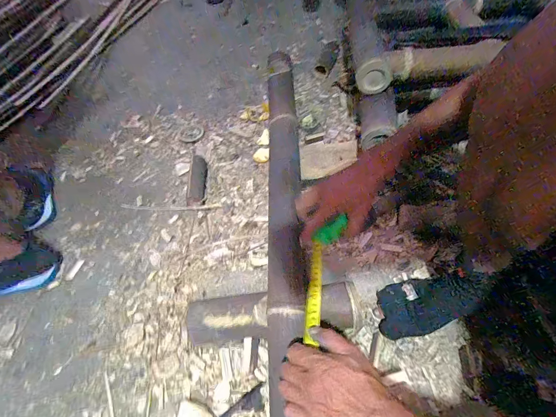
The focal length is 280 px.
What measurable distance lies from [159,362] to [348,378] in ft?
1.162

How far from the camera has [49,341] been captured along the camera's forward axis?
53.4cm

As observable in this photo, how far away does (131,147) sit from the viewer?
80.5 centimetres

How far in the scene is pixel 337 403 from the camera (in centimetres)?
32.5

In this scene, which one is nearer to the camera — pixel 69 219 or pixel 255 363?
pixel 255 363

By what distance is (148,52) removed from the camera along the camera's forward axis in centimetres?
91.7

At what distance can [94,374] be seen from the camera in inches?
19.83

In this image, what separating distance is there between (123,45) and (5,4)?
0.311 meters

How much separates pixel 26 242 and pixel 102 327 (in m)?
0.291

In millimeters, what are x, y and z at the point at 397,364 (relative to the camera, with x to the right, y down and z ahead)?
(205, 269, 482)

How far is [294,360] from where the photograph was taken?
0.368 meters

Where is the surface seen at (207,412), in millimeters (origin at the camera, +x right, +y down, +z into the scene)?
(-115, 334, 458)

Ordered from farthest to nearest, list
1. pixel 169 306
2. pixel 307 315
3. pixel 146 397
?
1. pixel 169 306
2. pixel 146 397
3. pixel 307 315

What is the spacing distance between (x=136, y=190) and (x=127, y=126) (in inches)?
8.55

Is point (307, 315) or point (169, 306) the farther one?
point (169, 306)

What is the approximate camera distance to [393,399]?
0.318m

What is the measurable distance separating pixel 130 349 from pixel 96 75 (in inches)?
29.64

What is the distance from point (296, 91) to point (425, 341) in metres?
0.719

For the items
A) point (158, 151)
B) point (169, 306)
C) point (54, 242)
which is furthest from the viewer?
point (158, 151)

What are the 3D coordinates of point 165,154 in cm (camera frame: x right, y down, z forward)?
(-31.6, -15.4, 79.1)

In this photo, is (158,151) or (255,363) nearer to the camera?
(255,363)

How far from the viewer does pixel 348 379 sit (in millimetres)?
331

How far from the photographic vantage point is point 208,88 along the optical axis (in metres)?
1.041
